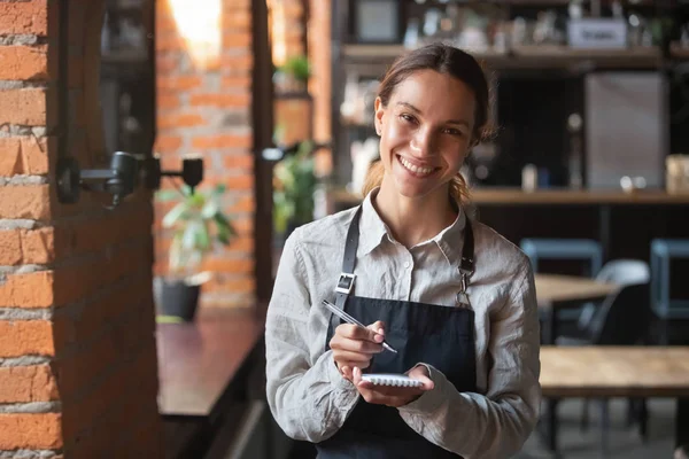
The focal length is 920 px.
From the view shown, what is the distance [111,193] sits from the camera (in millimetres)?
1616

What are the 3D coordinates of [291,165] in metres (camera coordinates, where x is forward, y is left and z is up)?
(6.00, 0.35, 0.42)

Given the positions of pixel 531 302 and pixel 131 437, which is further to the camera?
pixel 131 437

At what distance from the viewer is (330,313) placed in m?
1.44

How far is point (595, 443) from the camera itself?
4695 millimetres

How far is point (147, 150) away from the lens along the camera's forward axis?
2.11m

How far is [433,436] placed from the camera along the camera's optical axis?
1.37 metres

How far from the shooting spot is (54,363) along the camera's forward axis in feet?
4.78

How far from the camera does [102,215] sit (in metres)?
1.72

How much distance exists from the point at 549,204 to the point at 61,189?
5.96 m

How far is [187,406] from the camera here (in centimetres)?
238

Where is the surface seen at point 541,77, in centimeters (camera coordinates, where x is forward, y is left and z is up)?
(844, -181, 140)

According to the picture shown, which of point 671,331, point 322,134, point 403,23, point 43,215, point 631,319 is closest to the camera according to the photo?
point 43,215

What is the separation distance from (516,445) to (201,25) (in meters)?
2.86

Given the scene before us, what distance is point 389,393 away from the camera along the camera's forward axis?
1275 mm

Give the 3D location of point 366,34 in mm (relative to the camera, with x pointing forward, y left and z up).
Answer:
(7617, -186, 1616)

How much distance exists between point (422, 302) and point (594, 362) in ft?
5.29

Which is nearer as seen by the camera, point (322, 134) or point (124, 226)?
point (124, 226)

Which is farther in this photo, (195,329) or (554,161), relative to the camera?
(554,161)

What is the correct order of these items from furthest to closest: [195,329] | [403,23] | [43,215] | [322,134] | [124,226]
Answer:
[322,134]
[403,23]
[195,329]
[124,226]
[43,215]

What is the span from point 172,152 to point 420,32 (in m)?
4.19

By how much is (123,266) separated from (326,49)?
25.4 ft

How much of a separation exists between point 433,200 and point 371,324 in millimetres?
237
